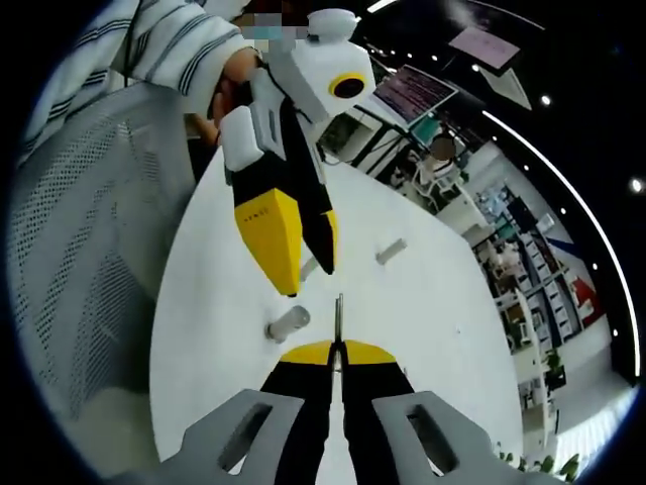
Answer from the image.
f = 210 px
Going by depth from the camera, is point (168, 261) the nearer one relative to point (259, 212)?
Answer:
no
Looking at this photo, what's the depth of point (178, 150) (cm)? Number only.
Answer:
19.7
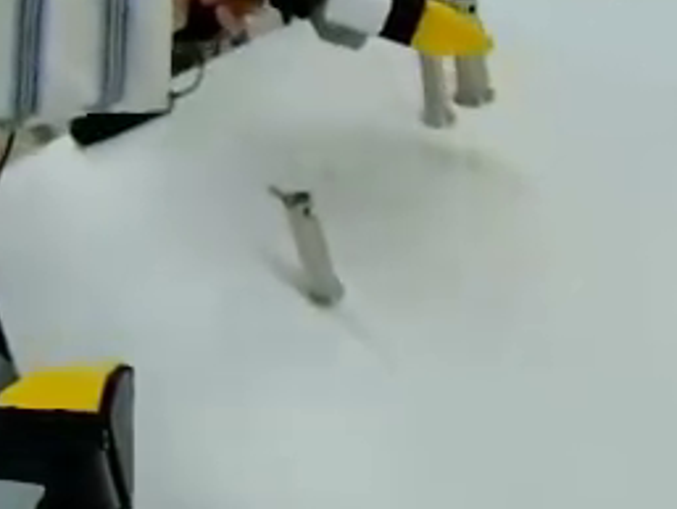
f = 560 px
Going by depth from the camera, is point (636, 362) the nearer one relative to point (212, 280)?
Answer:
yes
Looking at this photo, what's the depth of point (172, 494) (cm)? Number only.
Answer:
22.0
